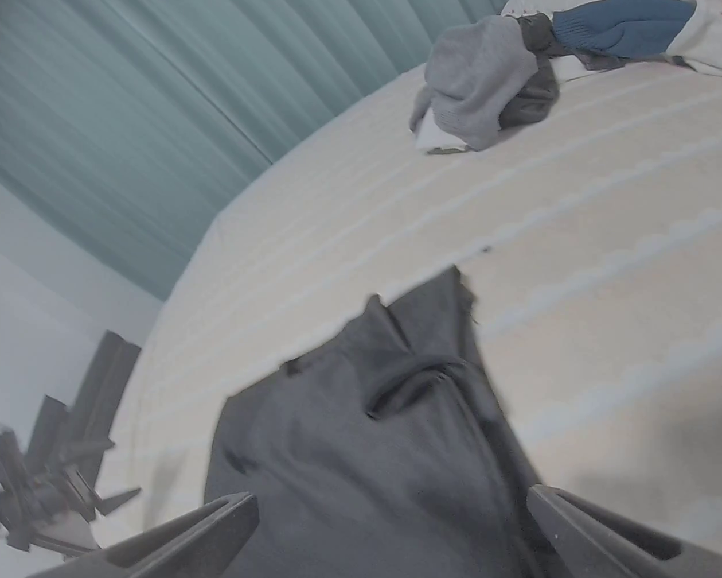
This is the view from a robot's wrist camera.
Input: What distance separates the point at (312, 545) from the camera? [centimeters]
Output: 14.7 centimeters
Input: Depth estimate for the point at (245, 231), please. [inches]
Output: 32.1 inches
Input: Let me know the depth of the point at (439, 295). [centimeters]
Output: 21.2 centimeters
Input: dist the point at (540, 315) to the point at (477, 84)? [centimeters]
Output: 28.1 centimeters
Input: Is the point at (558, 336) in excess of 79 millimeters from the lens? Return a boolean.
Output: true
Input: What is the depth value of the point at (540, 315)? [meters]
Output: 0.172 meters
